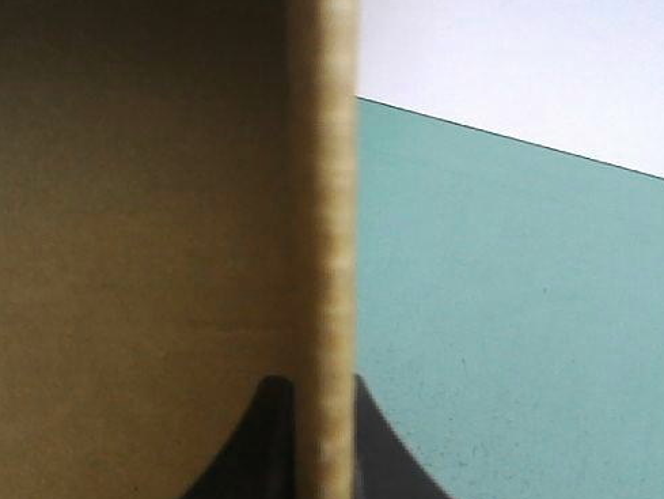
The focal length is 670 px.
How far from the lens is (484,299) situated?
0.50m

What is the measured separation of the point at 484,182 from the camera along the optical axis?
22.06 inches

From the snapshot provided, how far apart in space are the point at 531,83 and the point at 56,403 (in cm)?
51.8

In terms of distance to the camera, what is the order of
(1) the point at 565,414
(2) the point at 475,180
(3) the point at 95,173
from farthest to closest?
(2) the point at 475,180
(1) the point at 565,414
(3) the point at 95,173

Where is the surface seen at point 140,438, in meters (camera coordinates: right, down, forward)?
(-0.049, 0.048, 0.169)

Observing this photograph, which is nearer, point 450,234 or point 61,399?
point 61,399

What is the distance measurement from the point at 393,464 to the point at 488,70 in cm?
54.9

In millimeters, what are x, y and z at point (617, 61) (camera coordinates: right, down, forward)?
(241, -159, 584)

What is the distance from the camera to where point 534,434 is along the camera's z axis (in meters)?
0.45

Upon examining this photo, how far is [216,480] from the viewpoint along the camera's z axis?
0.08 metres

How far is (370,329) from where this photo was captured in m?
0.48

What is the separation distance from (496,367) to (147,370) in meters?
0.35

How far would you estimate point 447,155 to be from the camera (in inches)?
22.54

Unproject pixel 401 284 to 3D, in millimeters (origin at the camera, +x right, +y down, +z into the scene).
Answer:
(51, 26, 500)

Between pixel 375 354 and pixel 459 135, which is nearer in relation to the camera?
pixel 375 354

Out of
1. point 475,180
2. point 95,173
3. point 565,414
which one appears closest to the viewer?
point 95,173

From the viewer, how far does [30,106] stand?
164 millimetres

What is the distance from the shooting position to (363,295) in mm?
493

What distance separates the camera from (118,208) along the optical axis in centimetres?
16.5

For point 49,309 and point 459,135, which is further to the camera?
point 459,135

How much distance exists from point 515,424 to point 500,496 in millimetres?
49

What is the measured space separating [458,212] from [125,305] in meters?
0.41

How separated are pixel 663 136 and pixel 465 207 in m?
0.19
